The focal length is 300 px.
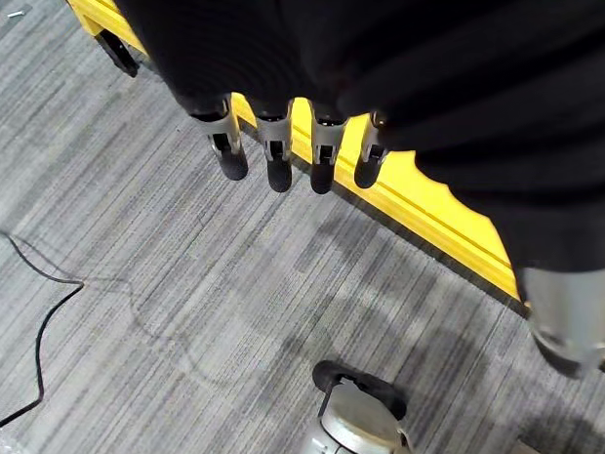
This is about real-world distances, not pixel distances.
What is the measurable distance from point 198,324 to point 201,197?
10.58 inches

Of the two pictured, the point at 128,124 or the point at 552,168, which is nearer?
the point at 552,168

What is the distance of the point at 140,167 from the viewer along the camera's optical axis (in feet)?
2.258

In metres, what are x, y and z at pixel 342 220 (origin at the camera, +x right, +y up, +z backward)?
(0.087, 0.014, -0.646)

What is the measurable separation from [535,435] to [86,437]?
0.853 meters

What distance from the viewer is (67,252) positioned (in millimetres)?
648

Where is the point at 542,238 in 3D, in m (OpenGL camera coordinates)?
(0.052, -0.003, -0.065)

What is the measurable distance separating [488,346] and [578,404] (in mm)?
193

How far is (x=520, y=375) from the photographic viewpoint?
556mm

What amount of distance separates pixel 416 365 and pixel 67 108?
0.955 meters

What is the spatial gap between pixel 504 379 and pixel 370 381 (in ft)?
0.849

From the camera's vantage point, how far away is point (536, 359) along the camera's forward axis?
1.839ft

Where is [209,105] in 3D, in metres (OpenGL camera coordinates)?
(-0.032, 0.042, -0.109)

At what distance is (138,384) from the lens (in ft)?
1.913

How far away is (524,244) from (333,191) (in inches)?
23.56

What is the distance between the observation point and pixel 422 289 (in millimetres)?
605

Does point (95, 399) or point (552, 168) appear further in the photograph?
point (95, 399)

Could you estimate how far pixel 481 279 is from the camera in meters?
0.602

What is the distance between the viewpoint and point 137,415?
22.44 inches

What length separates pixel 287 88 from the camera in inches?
3.21

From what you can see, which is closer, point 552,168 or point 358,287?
point 552,168
